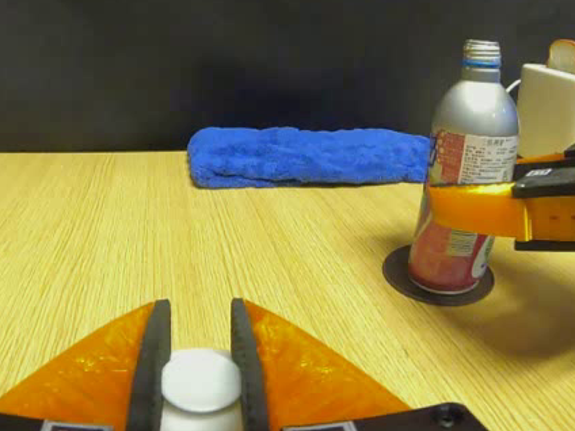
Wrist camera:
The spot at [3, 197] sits sixteen inches from the camera.
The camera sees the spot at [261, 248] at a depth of fourteen inches.
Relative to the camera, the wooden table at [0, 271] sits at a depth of eleven inches.
